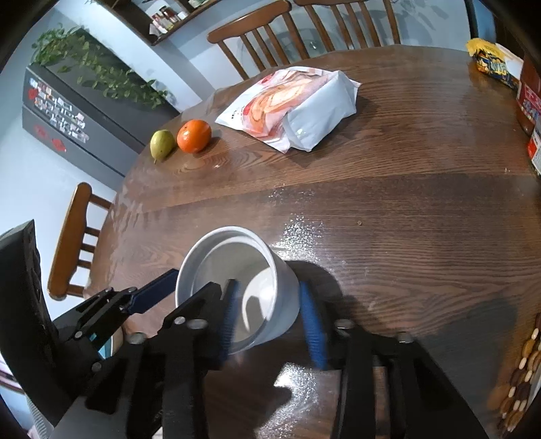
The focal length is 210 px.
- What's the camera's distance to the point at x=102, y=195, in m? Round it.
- It's 1.44 m away.
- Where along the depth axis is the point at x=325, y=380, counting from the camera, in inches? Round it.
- Around 5 in.
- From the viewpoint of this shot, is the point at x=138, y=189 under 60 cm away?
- yes
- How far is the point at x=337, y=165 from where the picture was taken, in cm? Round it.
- 19 cm or so.
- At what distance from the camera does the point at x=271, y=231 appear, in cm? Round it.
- About 20 cm.
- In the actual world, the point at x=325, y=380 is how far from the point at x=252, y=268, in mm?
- It comes to 110 mm.
